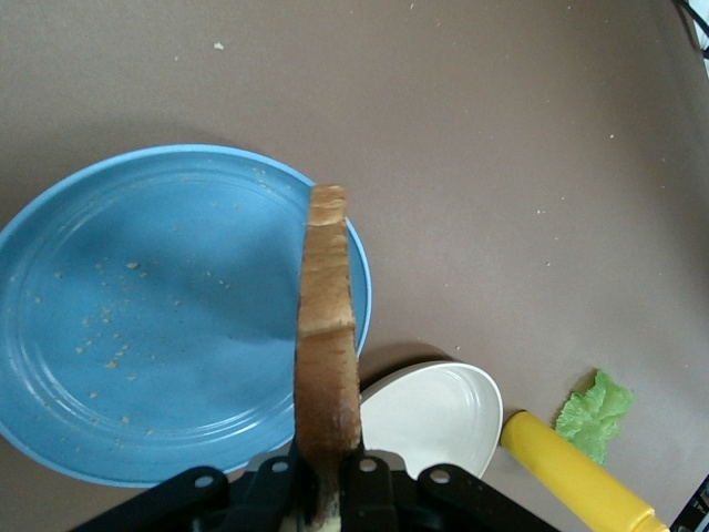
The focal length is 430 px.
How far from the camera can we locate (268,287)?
0.253 meters

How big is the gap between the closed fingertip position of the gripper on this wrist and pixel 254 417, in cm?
12.4

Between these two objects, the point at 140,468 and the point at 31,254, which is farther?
the point at 140,468

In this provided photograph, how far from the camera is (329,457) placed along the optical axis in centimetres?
11.6

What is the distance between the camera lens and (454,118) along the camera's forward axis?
0.288 m

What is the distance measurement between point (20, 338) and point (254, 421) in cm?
13.3

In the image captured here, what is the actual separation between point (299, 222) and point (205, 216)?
5.1 cm

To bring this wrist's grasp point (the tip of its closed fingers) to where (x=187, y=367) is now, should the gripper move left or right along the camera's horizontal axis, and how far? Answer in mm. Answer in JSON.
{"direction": "left", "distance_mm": 88}

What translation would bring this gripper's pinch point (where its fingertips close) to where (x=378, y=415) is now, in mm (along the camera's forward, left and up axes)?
(186, -27, -56)

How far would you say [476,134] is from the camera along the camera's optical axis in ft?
0.989

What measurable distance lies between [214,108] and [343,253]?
0.125 m

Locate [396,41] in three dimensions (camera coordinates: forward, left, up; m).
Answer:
(0.249, -0.022, 0.134)

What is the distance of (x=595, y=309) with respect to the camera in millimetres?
462

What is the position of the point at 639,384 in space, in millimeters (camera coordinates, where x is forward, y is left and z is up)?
(589, -390, -157)

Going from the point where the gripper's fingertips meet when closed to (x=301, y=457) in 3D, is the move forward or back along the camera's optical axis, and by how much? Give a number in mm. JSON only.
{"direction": "back", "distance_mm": 40}

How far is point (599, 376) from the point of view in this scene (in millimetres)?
517

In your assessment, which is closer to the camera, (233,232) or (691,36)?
(233,232)

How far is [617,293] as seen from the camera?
47.1cm

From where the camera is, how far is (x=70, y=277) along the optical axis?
20.1 cm

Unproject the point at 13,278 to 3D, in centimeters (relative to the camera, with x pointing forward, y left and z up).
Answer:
(18.5, 15.0, -0.3)

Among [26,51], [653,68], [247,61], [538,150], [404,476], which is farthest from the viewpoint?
[653,68]

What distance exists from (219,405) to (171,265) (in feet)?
0.308

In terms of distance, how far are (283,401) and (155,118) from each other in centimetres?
17.9

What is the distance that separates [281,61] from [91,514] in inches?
11.48

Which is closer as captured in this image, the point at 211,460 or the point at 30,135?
the point at 30,135

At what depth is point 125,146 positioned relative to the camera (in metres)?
0.204

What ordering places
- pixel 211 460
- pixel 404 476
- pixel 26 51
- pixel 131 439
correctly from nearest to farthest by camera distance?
pixel 404 476 → pixel 26 51 → pixel 131 439 → pixel 211 460
